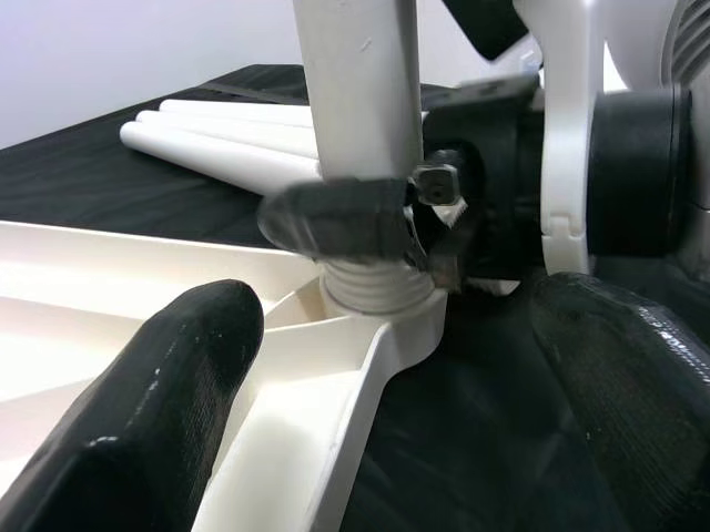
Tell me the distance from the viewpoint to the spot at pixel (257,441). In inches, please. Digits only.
6.4

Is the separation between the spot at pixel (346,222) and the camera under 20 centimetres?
Yes.

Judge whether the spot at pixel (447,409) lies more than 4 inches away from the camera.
Yes.

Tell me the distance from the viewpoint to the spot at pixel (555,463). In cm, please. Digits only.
15.6

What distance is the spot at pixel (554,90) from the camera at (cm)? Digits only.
10.6

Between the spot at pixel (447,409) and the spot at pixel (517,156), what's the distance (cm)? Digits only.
10.2

